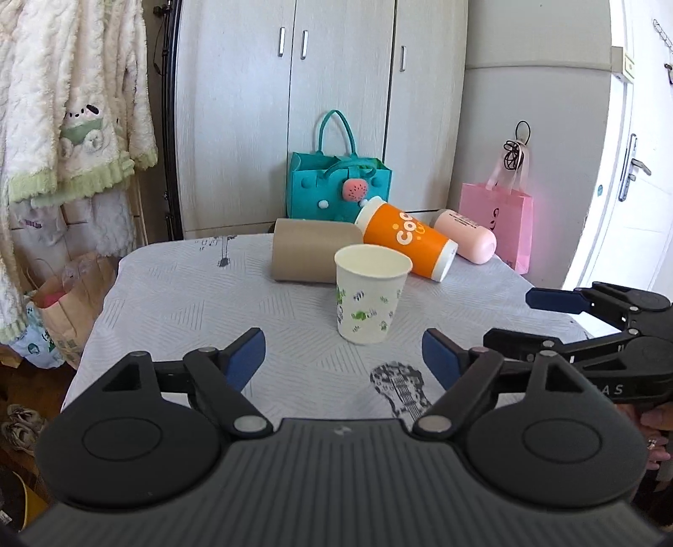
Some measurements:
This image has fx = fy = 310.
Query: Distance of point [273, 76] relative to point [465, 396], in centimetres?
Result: about 98 centimetres
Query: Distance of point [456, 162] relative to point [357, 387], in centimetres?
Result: about 122 centimetres
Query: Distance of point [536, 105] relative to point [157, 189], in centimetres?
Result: about 141 centimetres
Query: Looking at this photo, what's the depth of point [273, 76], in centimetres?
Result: about 82 centimetres
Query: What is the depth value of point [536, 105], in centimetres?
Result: about 78 centimetres
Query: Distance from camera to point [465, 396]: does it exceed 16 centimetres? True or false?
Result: false
